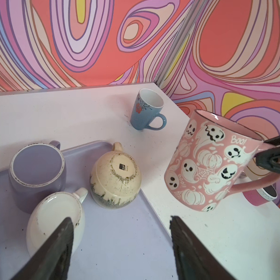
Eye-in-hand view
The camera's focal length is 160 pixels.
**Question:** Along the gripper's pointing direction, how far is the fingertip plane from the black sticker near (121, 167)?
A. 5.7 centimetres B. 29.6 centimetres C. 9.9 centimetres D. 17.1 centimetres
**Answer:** D.

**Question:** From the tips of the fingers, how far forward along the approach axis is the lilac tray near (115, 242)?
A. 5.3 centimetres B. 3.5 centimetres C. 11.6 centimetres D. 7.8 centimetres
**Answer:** C.

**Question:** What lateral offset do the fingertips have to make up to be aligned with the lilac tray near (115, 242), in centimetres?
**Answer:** 1.0 centimetres left

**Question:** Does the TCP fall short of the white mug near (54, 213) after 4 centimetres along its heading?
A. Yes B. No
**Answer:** A.

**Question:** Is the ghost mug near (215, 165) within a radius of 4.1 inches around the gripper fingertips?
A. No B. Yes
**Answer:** A.

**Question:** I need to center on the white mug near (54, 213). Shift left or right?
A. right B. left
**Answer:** B.

